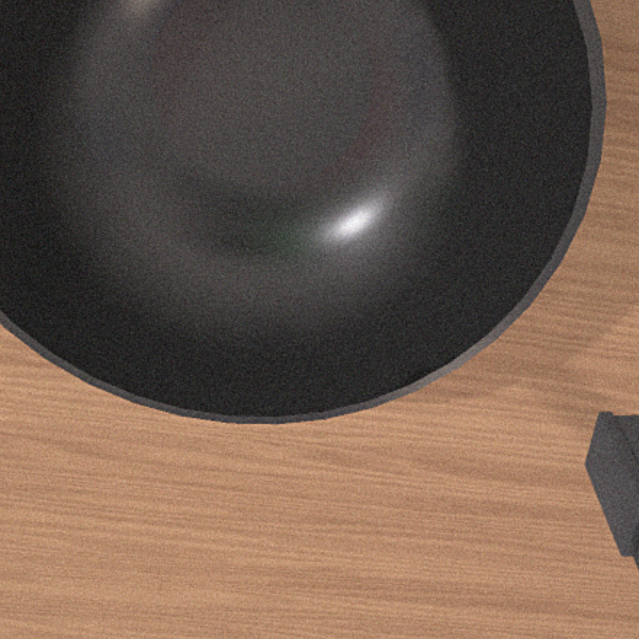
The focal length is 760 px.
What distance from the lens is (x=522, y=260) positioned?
0.19 m

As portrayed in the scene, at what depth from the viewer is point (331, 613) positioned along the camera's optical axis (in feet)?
1.24

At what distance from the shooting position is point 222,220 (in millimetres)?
233

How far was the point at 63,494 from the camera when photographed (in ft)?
1.05

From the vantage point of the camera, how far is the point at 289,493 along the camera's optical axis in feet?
1.05

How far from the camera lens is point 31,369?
0.28 meters

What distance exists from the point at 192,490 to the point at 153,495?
0.02m

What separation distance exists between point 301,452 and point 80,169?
148 millimetres

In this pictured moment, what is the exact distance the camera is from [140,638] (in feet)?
1.27

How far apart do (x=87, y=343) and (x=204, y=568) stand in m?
0.18

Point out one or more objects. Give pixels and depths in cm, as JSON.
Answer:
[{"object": "bowl", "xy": [253, 140], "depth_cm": 22.1}]

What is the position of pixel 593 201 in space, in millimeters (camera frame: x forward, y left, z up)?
(240, -87, 38)

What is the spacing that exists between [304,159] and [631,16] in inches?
3.86

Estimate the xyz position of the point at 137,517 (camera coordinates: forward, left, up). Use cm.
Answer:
(32.9, 7.9, -8.6)

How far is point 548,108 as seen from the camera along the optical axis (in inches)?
6.97
